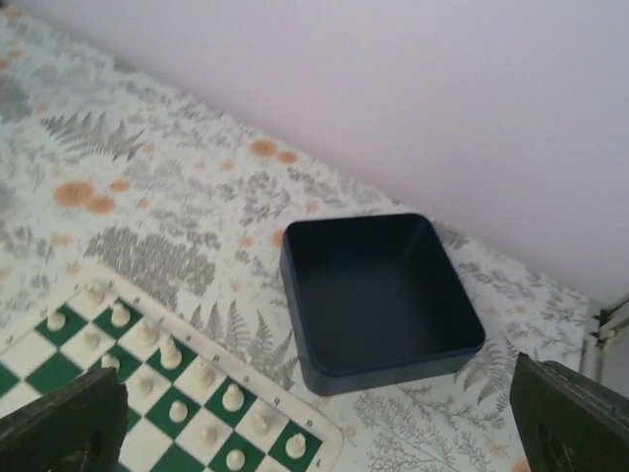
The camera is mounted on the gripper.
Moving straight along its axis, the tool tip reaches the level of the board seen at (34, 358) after 0.232m.
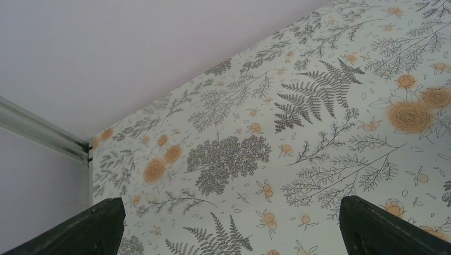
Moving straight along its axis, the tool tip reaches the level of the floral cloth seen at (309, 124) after 0.221m.
